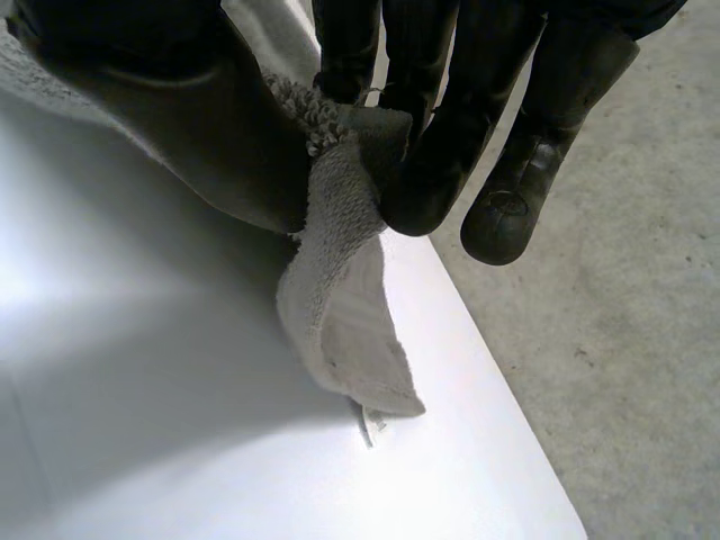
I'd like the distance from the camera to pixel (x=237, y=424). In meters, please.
Estimated at 0.255 meters.
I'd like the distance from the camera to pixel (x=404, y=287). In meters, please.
Estimated at 0.532 meters.
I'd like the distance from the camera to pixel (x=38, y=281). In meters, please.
Estimated at 0.211 meters.
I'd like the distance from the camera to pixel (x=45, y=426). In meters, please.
Estimated at 0.180 meters.
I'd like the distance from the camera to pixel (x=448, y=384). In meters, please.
Estimated at 0.480 meters.
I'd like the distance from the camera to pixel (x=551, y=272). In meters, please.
Estimated at 0.583 meters.
